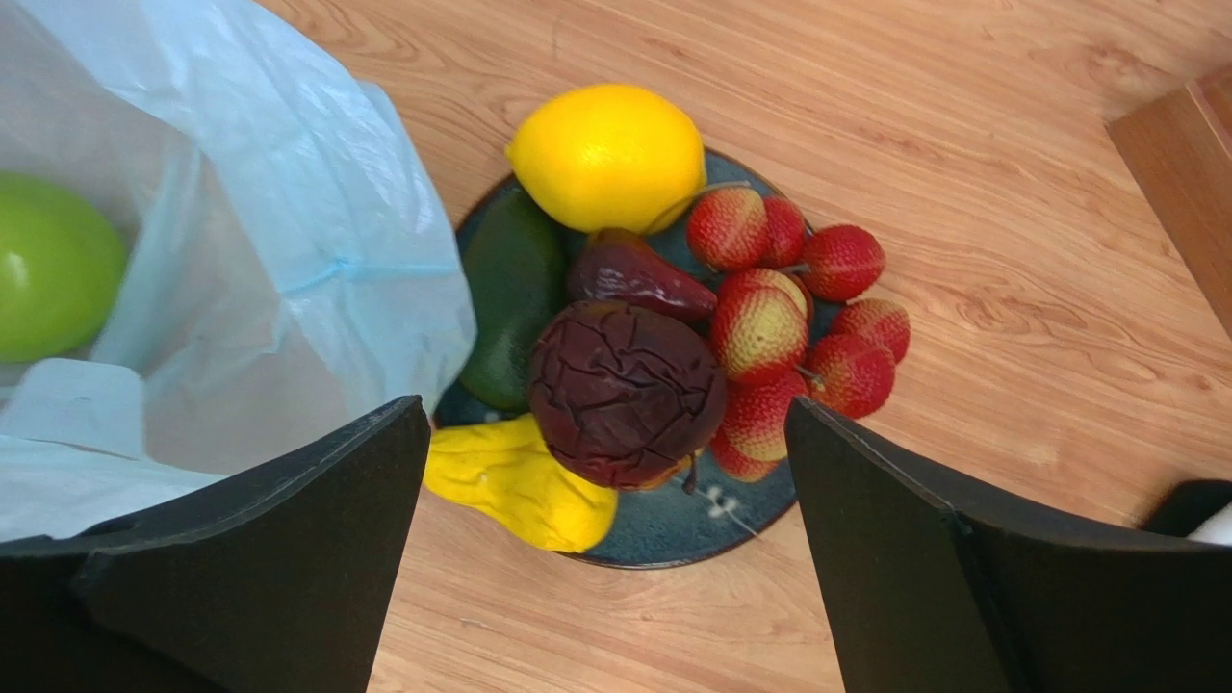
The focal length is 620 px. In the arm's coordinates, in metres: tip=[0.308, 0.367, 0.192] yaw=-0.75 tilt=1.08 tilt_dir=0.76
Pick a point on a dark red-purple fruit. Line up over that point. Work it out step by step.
Dark red-purple fruit: at (627, 393)
Going straight down, the gripper lands at: (589, 427)
Offset right in the picture: about 0.012 m
Offset up in the picture: about 0.011 m
Picture right, in the arm's axes = (cos(yaw), sin(yaw)) = (cos(-0.75), sin(-0.75)) = (0.732, -0.682)
Picture up, in the arm's axes = (-sin(yaw), cos(yaw)) = (0.682, 0.732)
Move = offset right * picture right + offset up * picture up = 0.012 * (0.732, -0.682) + 0.011 * (0.682, 0.732) = (0.016, 0.000) m
New position = tip + move = (0.308, 0.367) + (0.016, 0.000) = (0.324, 0.367) m
Distance to move = sqrt(0.016^2 + 0.000^2) = 0.016 m
Lined up before moving (within 0.02 m)? 0.016 < 0.02, so yes
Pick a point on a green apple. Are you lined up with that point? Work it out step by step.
Green apple: at (62, 246)
Going straight down, the gripper lands at: (589, 427)
Offset right in the picture: about -0.210 m
Offset up in the picture: about 0.075 m
Picture right, in the arm's axes = (cos(yaw), sin(yaw)) = (cos(-0.75), sin(-0.75)) = (0.732, -0.682)
Picture up, in the arm's axes = (-sin(yaw), cos(yaw)) = (0.682, 0.732)
Move = offset right * picture right + offset up * picture up = -0.210 * (0.732, -0.682) + 0.075 * (0.682, 0.732) = (-0.103, 0.198) m
New position = tip + move = (0.308, 0.367) + (-0.103, 0.198) = (0.205, 0.565) m
Distance to move = sqrt((-0.103)^2 + 0.198^2) = 0.223 m
Lined up (within 0.02 m)? 0.223 >= 0.02, so no
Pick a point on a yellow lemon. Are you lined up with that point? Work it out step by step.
Yellow lemon: at (604, 152)
Going straight down, the gripper lands at: (589, 427)
Offset right in the picture: about 0.008 m
Offset up in the picture: about 0.114 m
Picture right, in the arm's axes = (cos(yaw), sin(yaw)) = (cos(-0.75), sin(-0.75)) = (0.732, -0.682)
Picture up, in the arm's axes = (-sin(yaw), cos(yaw)) = (0.682, 0.732)
Move = offset right * picture right + offset up * picture up = 0.008 * (0.732, -0.682) + 0.114 * (0.682, 0.732) = (0.084, 0.078) m
New position = tip + move = (0.308, 0.367) + (0.084, 0.078) = (0.392, 0.445) m
Distance to move = sqrt(0.084^2 + 0.078^2) = 0.115 m
Lined up (within 0.02 m)? 0.115 >= 0.02, so no
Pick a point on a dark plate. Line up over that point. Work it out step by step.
Dark plate: at (678, 527)
Going straight down, the gripper lands at: (589, 427)
Offset right in the picture: about 0.050 m
Offset up in the picture: about -0.042 m
Picture right, in the arm's axes = (cos(yaw), sin(yaw)) = (cos(-0.75), sin(-0.75)) = (0.732, -0.682)
Picture up, in the arm's axes = (-sin(yaw), cos(yaw)) = (0.682, 0.732)
Move = offset right * picture right + offset up * picture up = 0.050 * (0.732, -0.682) + (-0.042) * (0.682, 0.732) = (0.008, -0.065) m
New position = tip + move = (0.308, 0.367) + (0.008, -0.065) = (0.316, 0.302) m
Distance to move = sqrt(0.008^2 + (-0.065)^2) = 0.065 m
Lined up before moving (within 0.02 m)? 0.065 >= 0.02, so no
